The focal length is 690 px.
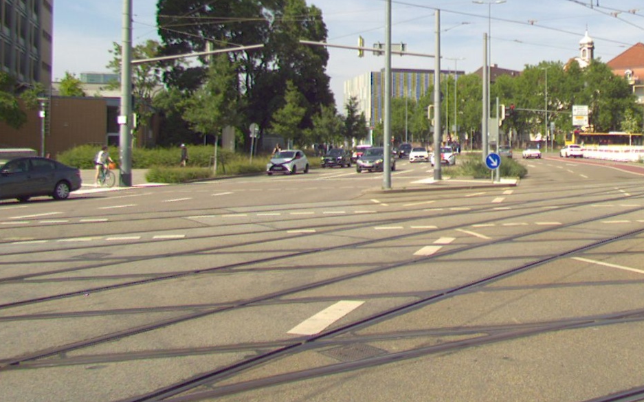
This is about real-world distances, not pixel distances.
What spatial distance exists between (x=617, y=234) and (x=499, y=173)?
17.7 metres

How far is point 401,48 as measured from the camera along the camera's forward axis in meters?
29.4

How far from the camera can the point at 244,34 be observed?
68.3 metres

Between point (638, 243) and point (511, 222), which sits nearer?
point (638, 243)

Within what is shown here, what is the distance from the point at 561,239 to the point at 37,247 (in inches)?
310

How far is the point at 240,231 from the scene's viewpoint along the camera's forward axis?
1256 centimetres

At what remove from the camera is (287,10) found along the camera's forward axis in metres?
70.6

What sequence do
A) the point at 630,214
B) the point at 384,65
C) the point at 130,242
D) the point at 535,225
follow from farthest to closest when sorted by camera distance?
the point at 384,65
the point at 630,214
the point at 535,225
the point at 130,242

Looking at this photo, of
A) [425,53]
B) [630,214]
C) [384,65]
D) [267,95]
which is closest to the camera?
[630,214]

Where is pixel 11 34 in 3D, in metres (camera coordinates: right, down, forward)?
(-28.86, -15.55, 69.70)

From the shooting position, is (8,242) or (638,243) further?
(8,242)

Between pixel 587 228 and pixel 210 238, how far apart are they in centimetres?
640

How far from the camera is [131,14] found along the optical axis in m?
31.8

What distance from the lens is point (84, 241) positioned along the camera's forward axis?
11.7 metres

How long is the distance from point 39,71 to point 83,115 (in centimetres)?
3134

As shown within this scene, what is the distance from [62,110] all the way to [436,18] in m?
36.0

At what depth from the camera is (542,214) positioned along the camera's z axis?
1395 centimetres

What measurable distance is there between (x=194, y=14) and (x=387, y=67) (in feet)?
185

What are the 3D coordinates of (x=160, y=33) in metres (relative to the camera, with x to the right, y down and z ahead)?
(-16.25, -16.85, 72.96)

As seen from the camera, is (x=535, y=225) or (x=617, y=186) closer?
(x=535, y=225)

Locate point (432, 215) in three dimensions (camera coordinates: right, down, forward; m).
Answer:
(2.37, 0.31, 14.54)

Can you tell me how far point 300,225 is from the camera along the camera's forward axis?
1305cm

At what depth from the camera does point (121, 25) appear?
31646mm
